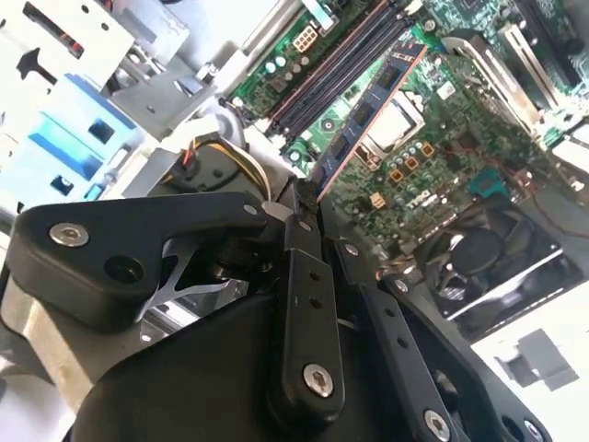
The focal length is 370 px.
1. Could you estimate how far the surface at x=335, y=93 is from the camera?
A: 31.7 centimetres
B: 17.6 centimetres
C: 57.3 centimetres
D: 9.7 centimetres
A
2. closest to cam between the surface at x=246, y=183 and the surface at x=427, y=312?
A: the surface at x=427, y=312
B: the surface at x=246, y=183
A
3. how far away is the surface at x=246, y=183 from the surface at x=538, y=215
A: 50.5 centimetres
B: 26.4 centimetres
B
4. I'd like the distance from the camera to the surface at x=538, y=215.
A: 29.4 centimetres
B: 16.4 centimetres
A
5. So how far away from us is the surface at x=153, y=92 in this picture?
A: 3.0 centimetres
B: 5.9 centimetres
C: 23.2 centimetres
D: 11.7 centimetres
C
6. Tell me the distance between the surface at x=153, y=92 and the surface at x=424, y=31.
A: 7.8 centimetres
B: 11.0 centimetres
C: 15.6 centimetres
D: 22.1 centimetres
D
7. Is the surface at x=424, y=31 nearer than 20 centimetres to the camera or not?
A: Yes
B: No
B
